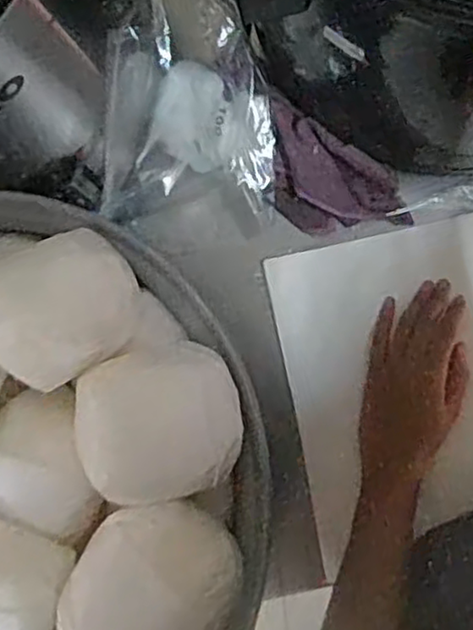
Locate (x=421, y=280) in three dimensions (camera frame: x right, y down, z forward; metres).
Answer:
(0.169, -0.033, 0.598)

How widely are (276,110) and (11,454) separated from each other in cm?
34.3

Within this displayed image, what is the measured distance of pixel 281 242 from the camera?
61.1 cm

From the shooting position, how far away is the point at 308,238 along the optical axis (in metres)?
0.61

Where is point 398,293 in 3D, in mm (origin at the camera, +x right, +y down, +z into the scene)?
(149, -22, 604)

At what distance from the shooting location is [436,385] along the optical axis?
57.2 cm

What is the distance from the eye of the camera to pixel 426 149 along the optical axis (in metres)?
0.58

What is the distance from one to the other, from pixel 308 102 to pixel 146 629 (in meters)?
0.40

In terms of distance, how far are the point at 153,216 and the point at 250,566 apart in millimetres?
326

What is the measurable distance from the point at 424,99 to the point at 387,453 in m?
0.30

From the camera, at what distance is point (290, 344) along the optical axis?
61.4 centimetres

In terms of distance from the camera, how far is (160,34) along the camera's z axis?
50.2 centimetres

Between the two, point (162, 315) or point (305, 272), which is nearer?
point (162, 315)

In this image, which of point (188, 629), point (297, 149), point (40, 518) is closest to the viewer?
point (188, 629)

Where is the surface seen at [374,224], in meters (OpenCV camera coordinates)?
(0.127, -0.084, 0.597)

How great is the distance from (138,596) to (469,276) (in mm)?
380

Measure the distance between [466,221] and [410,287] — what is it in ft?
0.26

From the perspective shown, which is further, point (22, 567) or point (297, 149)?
point (297, 149)

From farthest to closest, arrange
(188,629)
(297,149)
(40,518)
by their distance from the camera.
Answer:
1. (297,149)
2. (40,518)
3. (188,629)

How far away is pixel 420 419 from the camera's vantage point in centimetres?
56.6

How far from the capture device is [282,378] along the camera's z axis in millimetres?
615

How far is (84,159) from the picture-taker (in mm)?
524
